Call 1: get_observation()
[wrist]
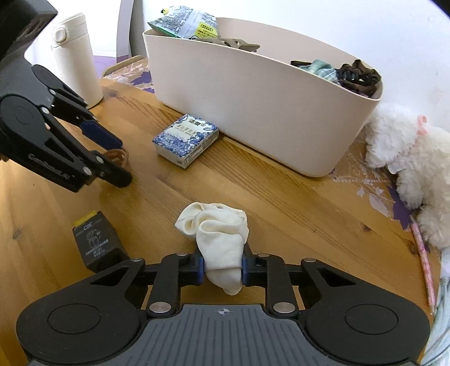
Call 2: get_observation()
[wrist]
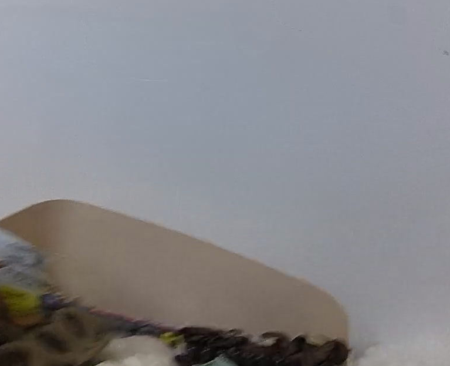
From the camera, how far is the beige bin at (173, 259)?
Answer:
36.1 centimeters.
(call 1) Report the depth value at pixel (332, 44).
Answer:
23.7 centimeters.
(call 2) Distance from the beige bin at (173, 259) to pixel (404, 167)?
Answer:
20.5 centimeters.
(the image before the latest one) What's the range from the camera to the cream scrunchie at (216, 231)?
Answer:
11.5 centimeters.
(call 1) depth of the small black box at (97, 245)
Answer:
12.4 centimeters.
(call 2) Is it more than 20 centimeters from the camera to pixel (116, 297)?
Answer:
Yes.
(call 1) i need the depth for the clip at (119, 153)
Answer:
20.6 centimeters.
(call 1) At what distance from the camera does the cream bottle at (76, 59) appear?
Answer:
19.8 centimeters.
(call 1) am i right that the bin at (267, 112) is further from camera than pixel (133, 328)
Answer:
Yes.
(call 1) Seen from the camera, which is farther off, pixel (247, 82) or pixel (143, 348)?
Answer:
Pixel (247, 82).
